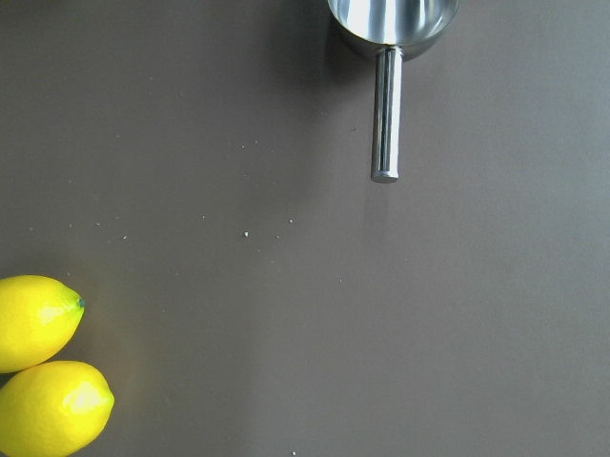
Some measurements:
- So is pixel (x=111, y=353) further from the camera than 200 millimetres, would you say?
- Yes.
- Taking depth into account, what's the distance between pixel (x=68, y=164) and pixel (x=22, y=382)?
- 170 millimetres.
- Let me know the depth of pixel (x=68, y=164).
- 362 millimetres.
- What's the distance from my viewpoint to pixel (x=275, y=125)?
- 362 millimetres.
